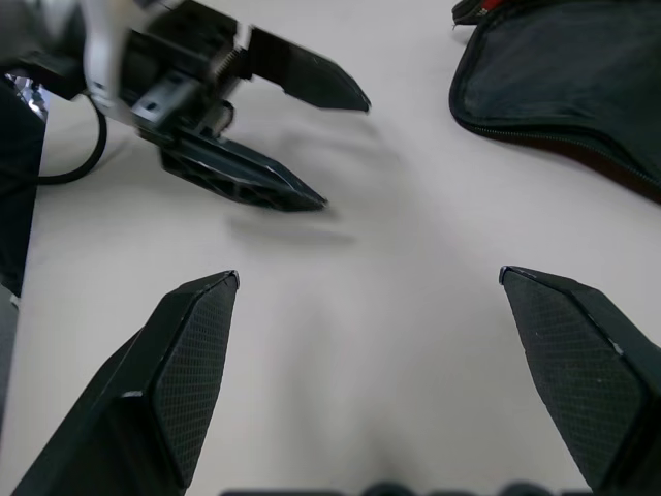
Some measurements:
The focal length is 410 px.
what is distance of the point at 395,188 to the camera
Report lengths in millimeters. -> 225mm.
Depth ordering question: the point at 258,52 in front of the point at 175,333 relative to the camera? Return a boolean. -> False
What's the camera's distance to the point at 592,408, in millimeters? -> 69mm.
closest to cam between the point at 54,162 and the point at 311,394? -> The point at 311,394.
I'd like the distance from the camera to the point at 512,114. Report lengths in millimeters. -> 242mm.
